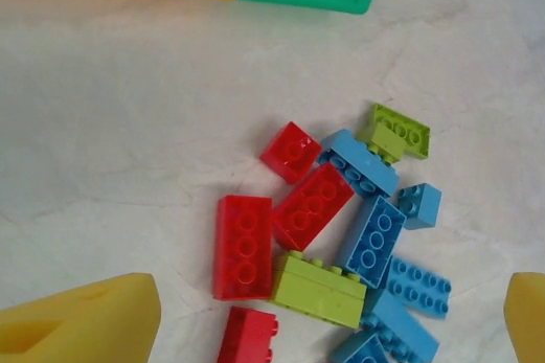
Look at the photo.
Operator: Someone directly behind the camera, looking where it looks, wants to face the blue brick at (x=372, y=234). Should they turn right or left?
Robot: right
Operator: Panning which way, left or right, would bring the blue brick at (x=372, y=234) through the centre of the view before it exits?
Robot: right
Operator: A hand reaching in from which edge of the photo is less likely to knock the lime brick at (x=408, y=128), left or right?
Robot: left
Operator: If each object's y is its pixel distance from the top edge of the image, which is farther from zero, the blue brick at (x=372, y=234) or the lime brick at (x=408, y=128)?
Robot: the blue brick
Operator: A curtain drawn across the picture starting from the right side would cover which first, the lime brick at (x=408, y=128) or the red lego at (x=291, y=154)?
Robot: the lime brick
